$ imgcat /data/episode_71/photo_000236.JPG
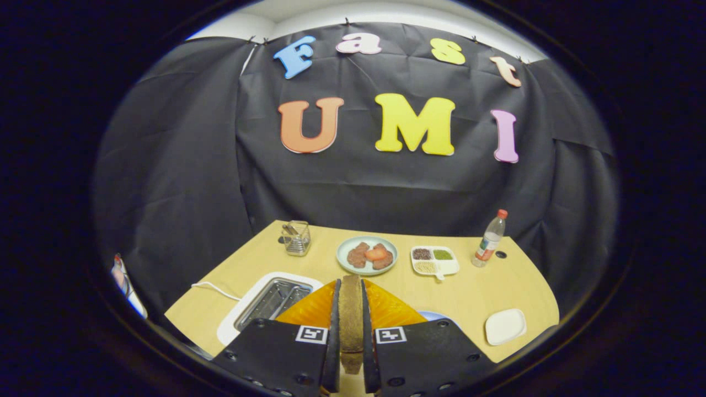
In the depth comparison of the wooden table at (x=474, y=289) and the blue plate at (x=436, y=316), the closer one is the blue plate.
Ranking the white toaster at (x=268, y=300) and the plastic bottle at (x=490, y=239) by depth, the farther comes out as the plastic bottle.
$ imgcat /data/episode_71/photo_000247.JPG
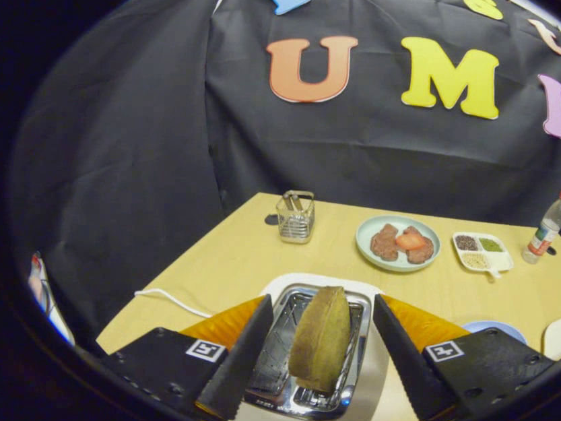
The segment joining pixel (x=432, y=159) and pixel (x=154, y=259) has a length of 107 cm.
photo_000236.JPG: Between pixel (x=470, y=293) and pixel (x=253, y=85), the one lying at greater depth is pixel (x=253, y=85).
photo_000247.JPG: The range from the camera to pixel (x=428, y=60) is 40 cm.
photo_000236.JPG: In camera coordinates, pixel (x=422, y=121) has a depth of 67 cm.
